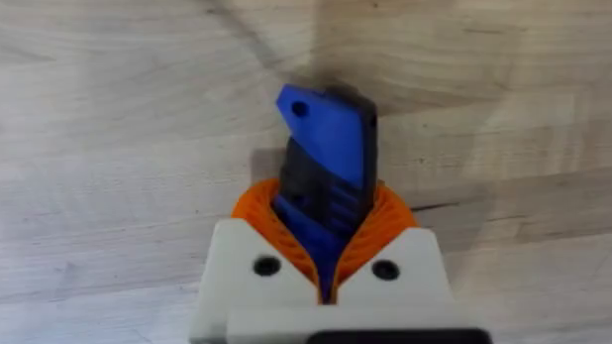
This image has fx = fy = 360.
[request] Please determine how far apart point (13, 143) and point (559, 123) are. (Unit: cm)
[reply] 27.7 cm
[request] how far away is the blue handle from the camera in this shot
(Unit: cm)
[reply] 16.6 cm
